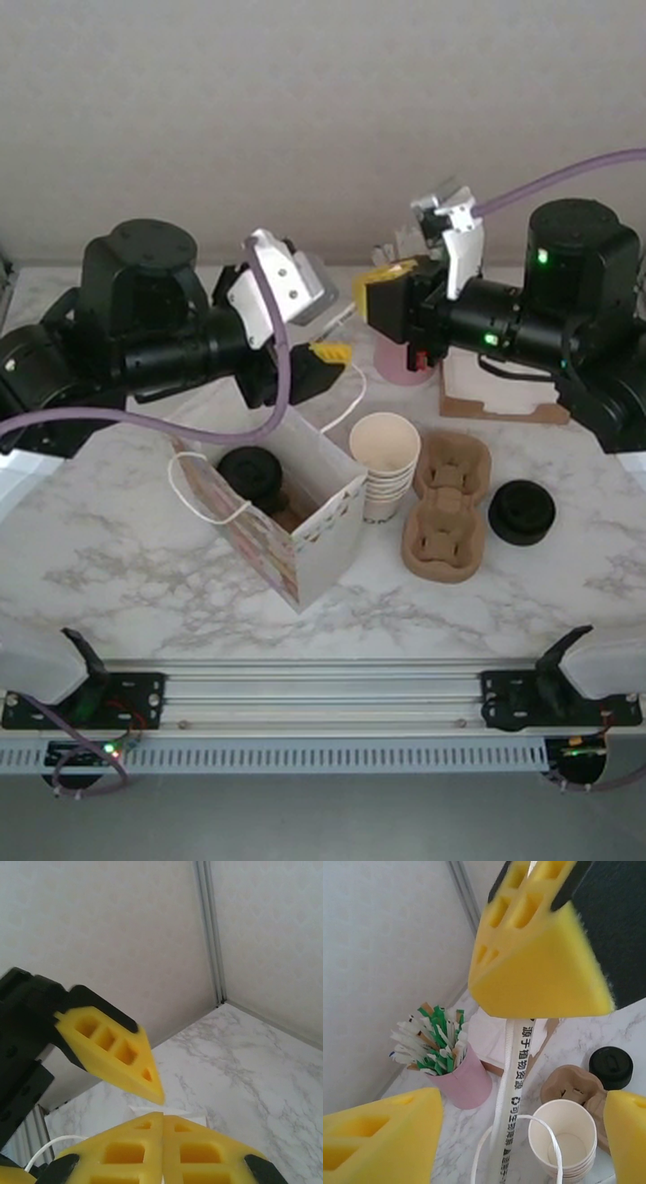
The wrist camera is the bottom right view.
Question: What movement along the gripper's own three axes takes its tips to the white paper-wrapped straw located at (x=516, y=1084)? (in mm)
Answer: left 3mm; up 4mm; forward 6mm

